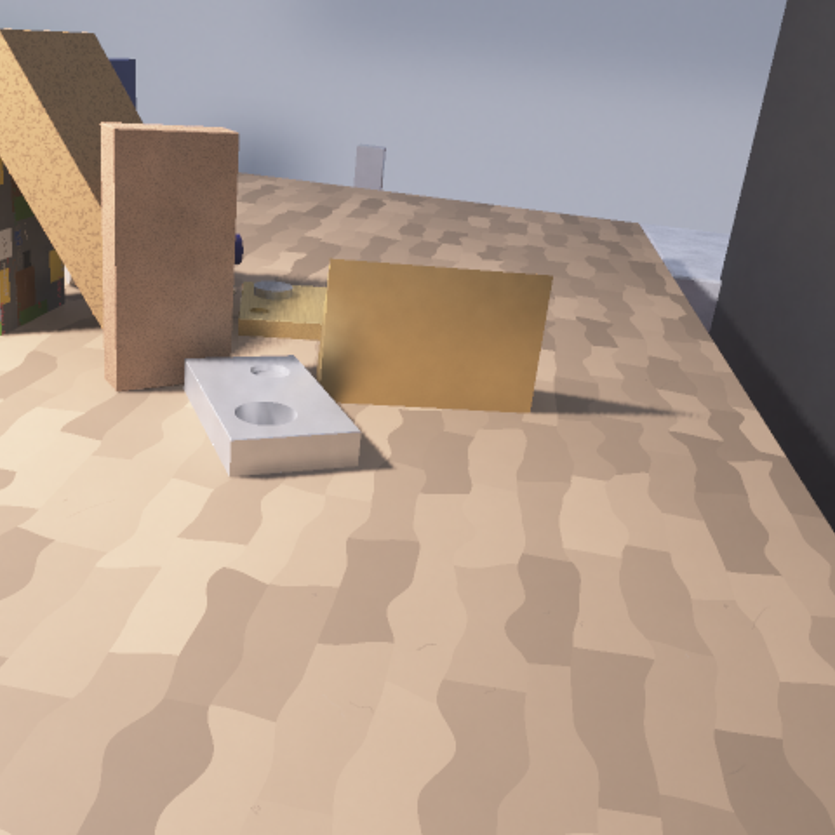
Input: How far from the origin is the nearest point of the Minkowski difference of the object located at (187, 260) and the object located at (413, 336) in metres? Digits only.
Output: 0.064
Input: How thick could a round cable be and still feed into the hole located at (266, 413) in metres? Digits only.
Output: 0.038
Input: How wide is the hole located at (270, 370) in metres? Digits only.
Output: 0.027
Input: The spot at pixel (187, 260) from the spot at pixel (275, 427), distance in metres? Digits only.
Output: 0.154
